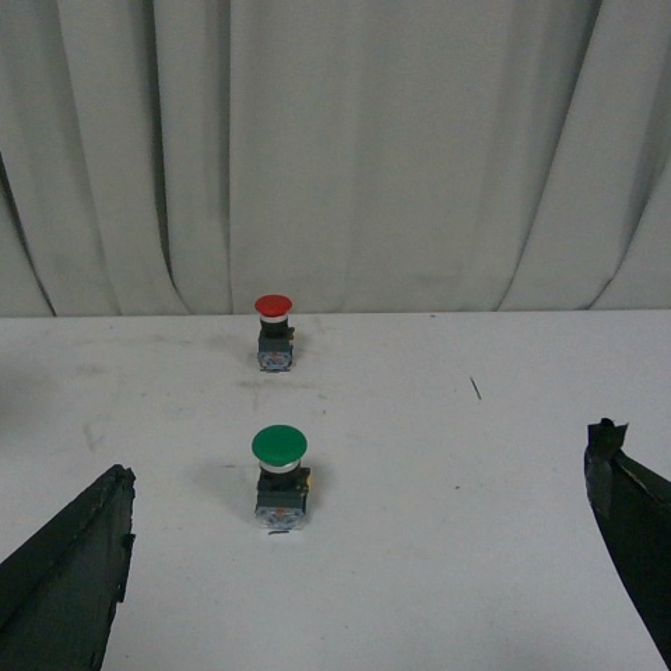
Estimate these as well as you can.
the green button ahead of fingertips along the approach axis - 9 inches
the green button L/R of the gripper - left
